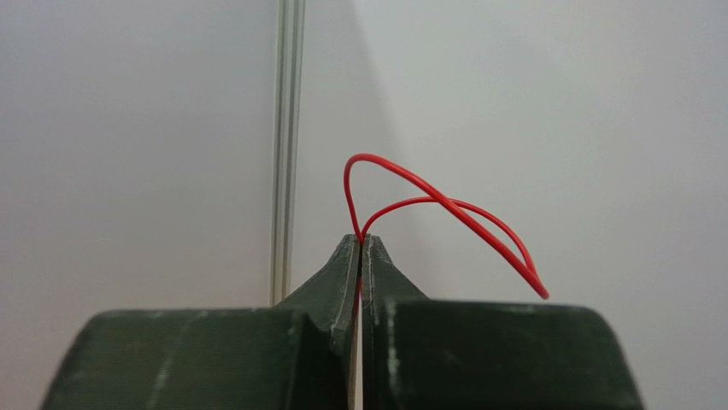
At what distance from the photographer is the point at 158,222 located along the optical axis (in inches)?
22.55

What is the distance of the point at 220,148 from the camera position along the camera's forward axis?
0.610 metres

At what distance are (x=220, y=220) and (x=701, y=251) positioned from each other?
632mm

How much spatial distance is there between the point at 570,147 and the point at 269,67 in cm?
48.7

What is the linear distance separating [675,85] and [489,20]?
0.182 metres

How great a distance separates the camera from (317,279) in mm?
98

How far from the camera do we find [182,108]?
553 mm

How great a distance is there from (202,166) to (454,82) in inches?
16.21

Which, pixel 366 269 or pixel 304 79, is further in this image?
pixel 304 79

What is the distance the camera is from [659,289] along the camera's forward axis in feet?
1.060

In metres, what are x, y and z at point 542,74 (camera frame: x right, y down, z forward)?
(0.182, -0.127, 0.363)

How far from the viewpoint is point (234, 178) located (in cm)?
64.3

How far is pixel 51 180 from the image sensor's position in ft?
1.532

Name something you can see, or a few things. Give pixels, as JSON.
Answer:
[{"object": "red cable", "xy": [442, 200]}]

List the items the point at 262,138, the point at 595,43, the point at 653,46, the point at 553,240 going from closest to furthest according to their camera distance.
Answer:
the point at 653,46, the point at 595,43, the point at 553,240, the point at 262,138

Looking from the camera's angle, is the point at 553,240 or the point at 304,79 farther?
the point at 304,79

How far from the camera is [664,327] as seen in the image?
1.066 feet

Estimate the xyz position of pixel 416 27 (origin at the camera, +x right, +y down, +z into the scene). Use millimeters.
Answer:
(70, -216, 453)
